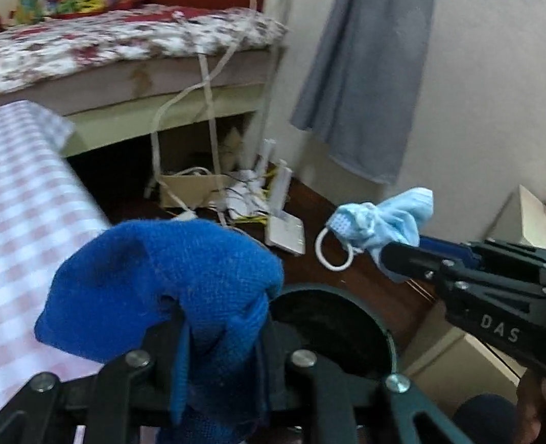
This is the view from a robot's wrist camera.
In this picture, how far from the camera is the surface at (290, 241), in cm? 87.8 cm.
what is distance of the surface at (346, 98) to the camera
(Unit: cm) 62.5 cm.
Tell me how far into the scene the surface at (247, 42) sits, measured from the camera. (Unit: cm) 72.7 cm.
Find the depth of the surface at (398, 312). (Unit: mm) 810 mm.
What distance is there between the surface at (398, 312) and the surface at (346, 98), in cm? 57.9 cm.
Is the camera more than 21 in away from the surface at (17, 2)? Yes.
